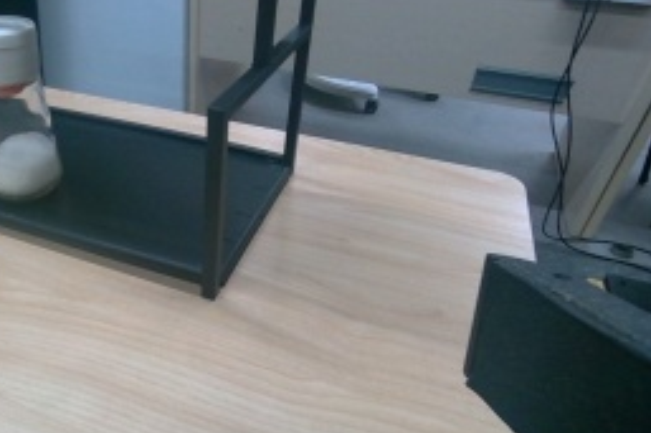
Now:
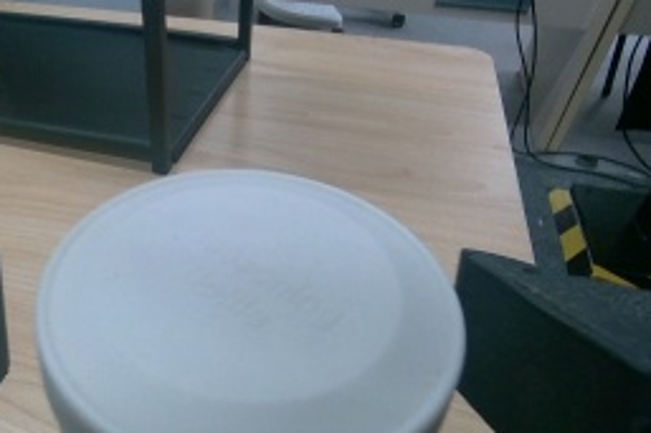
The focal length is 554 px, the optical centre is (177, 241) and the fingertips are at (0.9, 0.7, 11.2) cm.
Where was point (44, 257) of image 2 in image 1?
[102, 381]
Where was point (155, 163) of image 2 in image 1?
[205, 287]
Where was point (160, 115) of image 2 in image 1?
[214, 244]
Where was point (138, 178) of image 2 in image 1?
[187, 301]
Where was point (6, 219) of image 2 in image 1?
[67, 337]
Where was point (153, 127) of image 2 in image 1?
[206, 257]
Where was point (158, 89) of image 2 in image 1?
[210, 225]
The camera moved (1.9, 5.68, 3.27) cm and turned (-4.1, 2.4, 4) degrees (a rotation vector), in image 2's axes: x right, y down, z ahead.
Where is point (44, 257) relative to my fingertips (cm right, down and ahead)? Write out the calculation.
Match in image 1: (102, 381)
Lens distortion: small
Corrected for the turn = (102, 381) rotated by (4.1, -2.4, -4) degrees = (88, 346)
Parallax in y = 346 - 257 = 89 px
Pixels from centre = 346 - 241 = 105 px
Depth = (focal length * move down - pixels from centre * move ahead) / parallax = (554 * 5.68 - 105 * 3.27) / 89 = (3146.72 - 343.35) / 89 = 2803.37 / 89 = 31.5 cm
Right of the camera = (x - centre x) * depth / focal length = (44 - 177) * 31.5 / 554 = -7.6 cm
Down from the camera = (y - centre y) * depth / focal length = (257 - 241) * 31.5 / 554 = 0.9 cm
Offset = (right, down, depth) - fingertips = (-7.6, 0.9, 31.5) - (0.9, 0.7, 11.2) = (-8.5, 0.2, 20.3) cm
Between the fingers? no
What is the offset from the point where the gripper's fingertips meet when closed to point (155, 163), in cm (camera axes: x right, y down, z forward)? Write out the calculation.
Match in image 1: (205, 287)
Lens distortion: small
Corrected for the turn = (205, 287) rotated by (4.1, -2.4, -4) degrees = (183, 246)
Parallax in y = 246 - 163 = 83 px
Pixels from centre = 246 - 241 = 5 px
Depth = (focal length * move down - pixels from centre * move ahead) / parallax = (554 * 5.68 - 5 * 3.27) / 83 = (3146.72 - 16.35) / 83 = 3130.37 / 83 = 37.7 cm
Right of the camera = (x - centre x) * depth / focal length = (155 - 177) * 37.7 / 554 = -1.5 cm
Down from the camera = (y - centre y) * depth / focal length = (163 - 241) * 37.7 / 554 = -5.3 cm
Offset = (right, down, depth) - fingertips = (-1.5, -5.3, 37.7) - (0.9, 0.7, 11.2) = (-2.4, -6.0, 26.5) cm
Between the fingers? no
